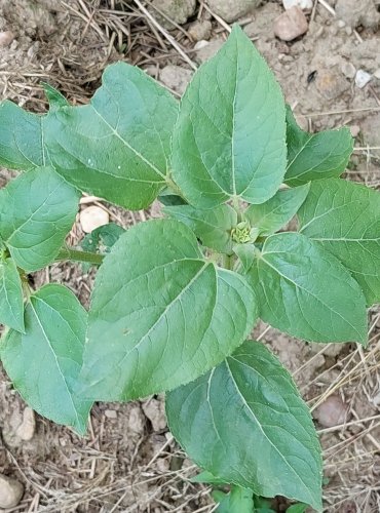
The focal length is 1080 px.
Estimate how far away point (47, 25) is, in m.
0.895
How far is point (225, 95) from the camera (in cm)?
58.3
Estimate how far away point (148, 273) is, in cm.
57.7
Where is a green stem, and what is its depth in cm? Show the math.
Pixel: (79, 255)
Edges: (59, 252), (102, 260)
Apparent size = sqrt((102 - 59)**2 + (260 - 252)**2) = 44 px
True size ~ 2.7 cm
Distance = focal length * true size / apparent size = 1080 * 2.7 / 44 = 66.3 cm
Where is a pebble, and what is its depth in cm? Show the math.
Pixel: (332, 411)
Edges: (318, 421), (344, 403)
Apparent size = sqrt((344 - 318)**2 + (421 - 403)**2) = 32 px
True size ~ 2.5 cm
Distance = focal length * true size / apparent size = 1080 * 2.5 / 32 = 84.4 cm
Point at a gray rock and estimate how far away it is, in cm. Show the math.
Pixel: (291, 25)
Edges: (277, 36), (303, 13)
Apparent size = sqrt((303 - 277)**2 + (36 - 13)**2) = 35 px
True size ~ 2.8 cm
Distance = focal length * true size / apparent size = 1080 * 2.8 / 35 = 86.4 cm
